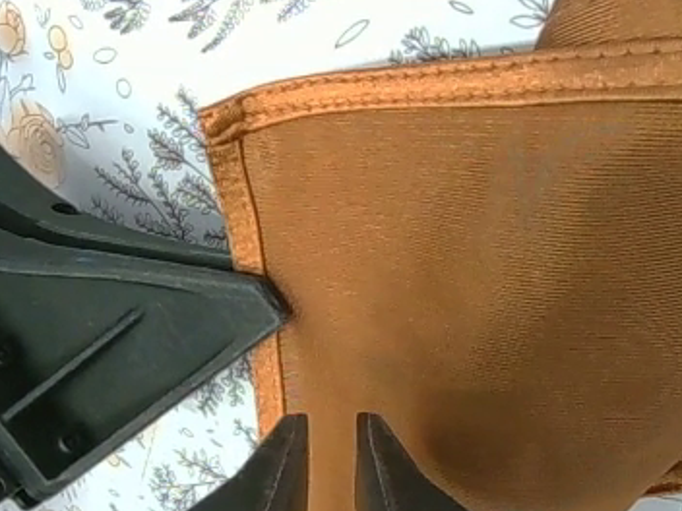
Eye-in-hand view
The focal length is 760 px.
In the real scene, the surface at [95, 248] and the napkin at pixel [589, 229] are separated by 5 inches, point to point.
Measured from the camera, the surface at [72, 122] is 10 inches away.
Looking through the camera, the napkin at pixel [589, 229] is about 5 inches away.
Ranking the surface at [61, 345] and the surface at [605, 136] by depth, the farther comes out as the surface at [61, 345].
